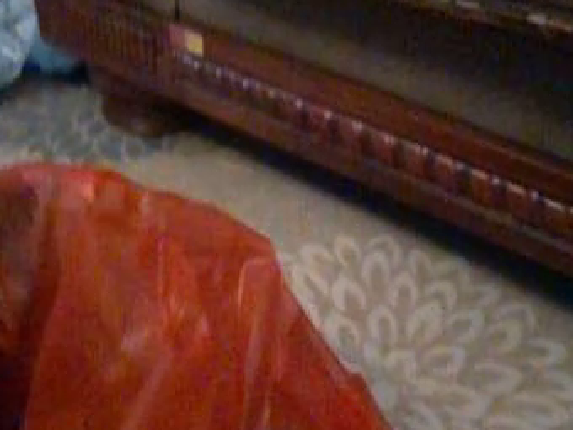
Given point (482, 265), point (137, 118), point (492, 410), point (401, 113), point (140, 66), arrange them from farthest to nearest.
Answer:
point (137, 118) → point (140, 66) → point (482, 265) → point (401, 113) → point (492, 410)

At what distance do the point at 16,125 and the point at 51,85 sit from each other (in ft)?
0.39

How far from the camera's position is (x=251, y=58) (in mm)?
698

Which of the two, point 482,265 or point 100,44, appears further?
point 100,44

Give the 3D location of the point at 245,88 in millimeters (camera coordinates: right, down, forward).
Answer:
(-49, -117, 713)

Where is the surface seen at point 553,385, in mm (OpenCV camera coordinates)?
(284, 135, 546)

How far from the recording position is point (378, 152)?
2.066ft

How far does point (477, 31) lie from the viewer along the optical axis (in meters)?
0.53

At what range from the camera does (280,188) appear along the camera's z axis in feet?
2.64

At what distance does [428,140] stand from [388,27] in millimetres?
99

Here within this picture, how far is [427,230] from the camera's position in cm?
73.5

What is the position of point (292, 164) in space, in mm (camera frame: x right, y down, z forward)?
(11, -56, 847)

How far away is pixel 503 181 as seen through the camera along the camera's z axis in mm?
556

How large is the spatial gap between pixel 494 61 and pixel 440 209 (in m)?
0.13

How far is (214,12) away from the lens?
719mm

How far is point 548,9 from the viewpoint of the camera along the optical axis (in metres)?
0.41

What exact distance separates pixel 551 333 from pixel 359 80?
31.2 centimetres

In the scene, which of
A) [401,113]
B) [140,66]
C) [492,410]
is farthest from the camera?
[140,66]

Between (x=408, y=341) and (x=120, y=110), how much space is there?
555mm

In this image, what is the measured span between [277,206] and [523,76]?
1.178 feet

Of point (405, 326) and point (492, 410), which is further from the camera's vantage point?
point (405, 326)

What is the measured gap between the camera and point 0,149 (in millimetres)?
862
